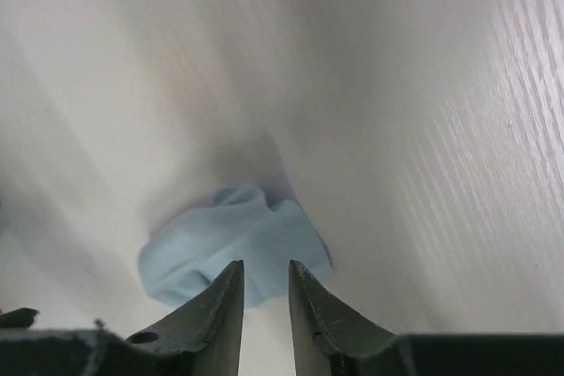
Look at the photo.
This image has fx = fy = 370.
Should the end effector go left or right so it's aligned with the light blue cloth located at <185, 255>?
left
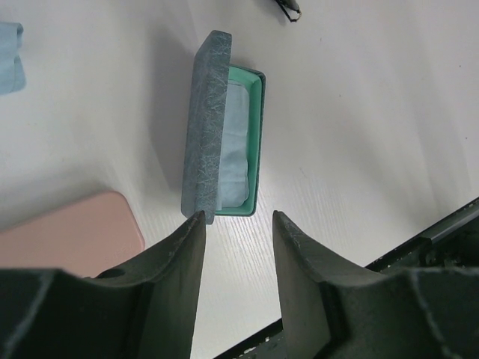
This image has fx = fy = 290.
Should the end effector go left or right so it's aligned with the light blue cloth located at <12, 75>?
left
